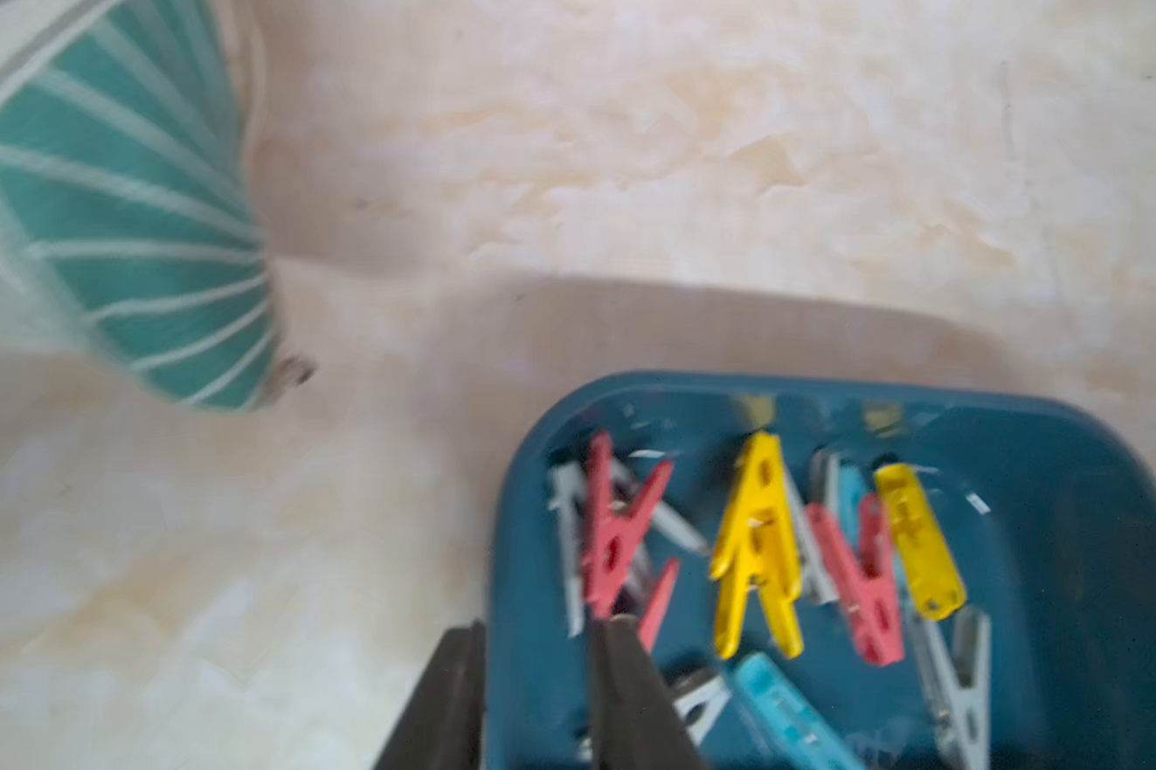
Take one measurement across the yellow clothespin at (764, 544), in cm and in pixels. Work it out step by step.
True size ≈ 3.0 cm
Opposite edges: (715, 545), (796, 544)
Size in the image = √((796 - 715)² + (545 - 544)²) = 81 px
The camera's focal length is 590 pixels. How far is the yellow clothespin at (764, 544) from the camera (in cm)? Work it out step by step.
Distance from the camera = focal length · true size / size in the image = 590 · 3.0 / 81 = 21.9 cm
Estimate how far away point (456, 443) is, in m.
0.232
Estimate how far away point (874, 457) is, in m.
0.256
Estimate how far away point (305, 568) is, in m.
0.211
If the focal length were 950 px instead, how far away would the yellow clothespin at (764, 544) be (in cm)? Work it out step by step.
Distance from the camera = focal length · true size / size in the image = 950 · 3.0 / 81 = 35.2 cm
